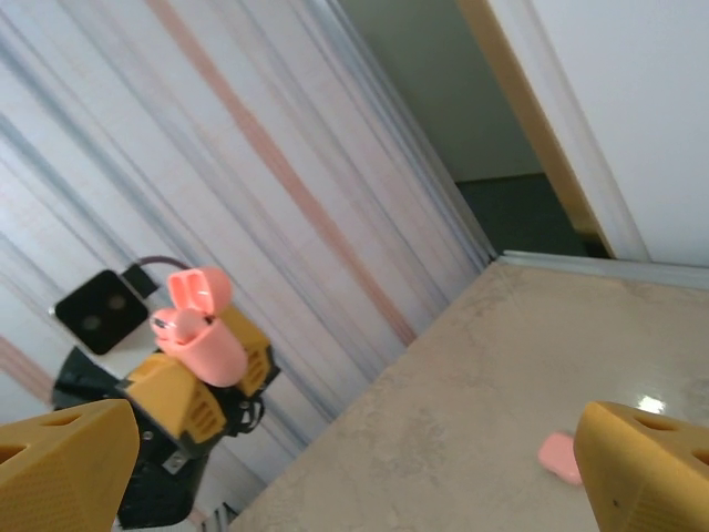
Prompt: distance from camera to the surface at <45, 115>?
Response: roughly 65.6 cm

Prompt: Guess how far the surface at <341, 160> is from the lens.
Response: roughly 84.0 cm

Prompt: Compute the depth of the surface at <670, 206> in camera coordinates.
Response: roughly 63.3 cm

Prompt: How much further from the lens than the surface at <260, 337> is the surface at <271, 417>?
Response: roughly 59.1 cm

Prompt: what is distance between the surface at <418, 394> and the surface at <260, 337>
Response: roughly 54.2 cm

